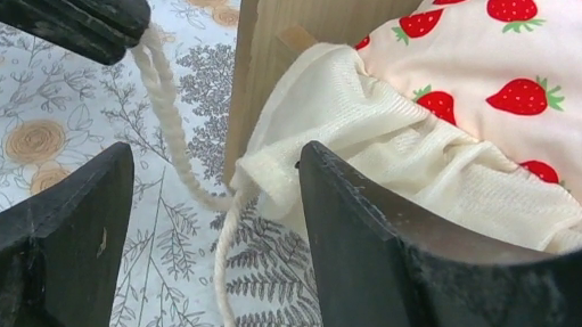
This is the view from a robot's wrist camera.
Prompt: Which way is the cream strawberry-print ruffled blanket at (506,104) from the fingertips, left or right, and how far? Roughly is fine.
Response: 99 mm right

Prompt: What is the remaining forward travel for the fingers to reach the cream strawberry-print ruffled blanket? Roughly is fine.
Response: 22 mm

